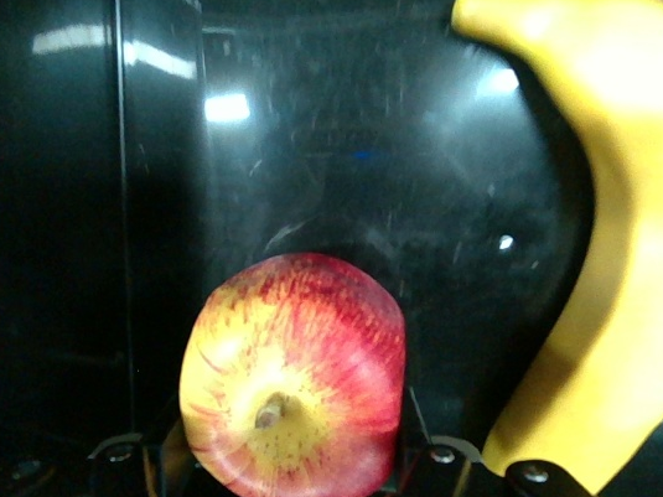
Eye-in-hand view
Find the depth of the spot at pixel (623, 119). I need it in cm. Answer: 13.6 cm
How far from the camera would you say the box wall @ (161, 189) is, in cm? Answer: 18.9 cm
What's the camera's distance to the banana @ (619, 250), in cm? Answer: 14.8 cm
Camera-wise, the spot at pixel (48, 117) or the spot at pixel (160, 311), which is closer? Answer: the spot at pixel (48, 117)
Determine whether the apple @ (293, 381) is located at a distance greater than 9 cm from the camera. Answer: yes
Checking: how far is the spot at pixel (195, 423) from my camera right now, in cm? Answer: 12.7 cm
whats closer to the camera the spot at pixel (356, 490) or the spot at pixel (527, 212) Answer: the spot at pixel (356, 490)
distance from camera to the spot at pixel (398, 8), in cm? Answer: 16.5 cm
